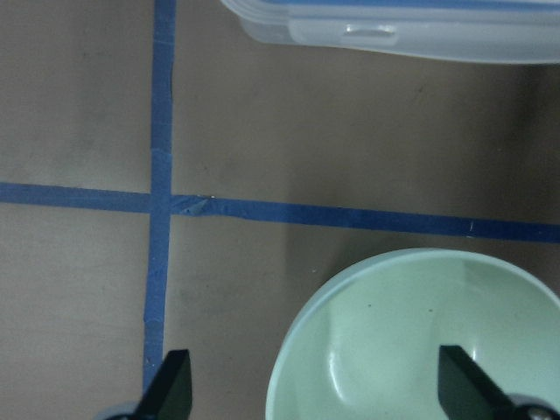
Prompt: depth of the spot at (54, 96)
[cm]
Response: 19.3 cm

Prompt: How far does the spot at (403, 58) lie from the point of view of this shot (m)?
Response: 0.196 m

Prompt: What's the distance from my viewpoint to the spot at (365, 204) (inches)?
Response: 8.2 in

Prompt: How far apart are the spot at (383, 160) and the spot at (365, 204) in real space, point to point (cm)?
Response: 2.4 cm

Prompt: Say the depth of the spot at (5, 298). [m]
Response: 0.208 m

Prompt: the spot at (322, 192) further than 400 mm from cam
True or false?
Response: False

